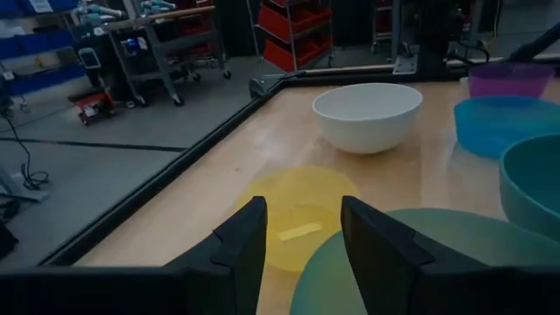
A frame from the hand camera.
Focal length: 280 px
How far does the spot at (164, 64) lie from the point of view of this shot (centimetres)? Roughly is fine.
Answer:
328 cm
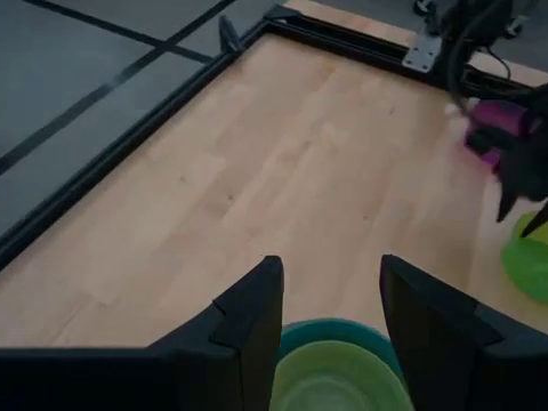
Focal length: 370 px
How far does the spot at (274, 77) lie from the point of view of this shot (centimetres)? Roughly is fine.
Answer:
67 cm
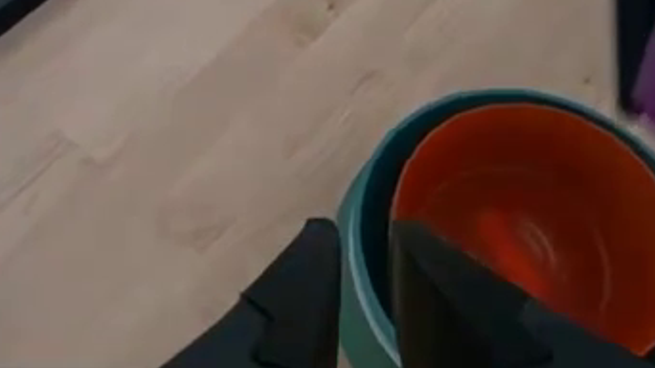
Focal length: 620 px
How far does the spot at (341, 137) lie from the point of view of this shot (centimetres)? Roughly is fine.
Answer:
38 cm
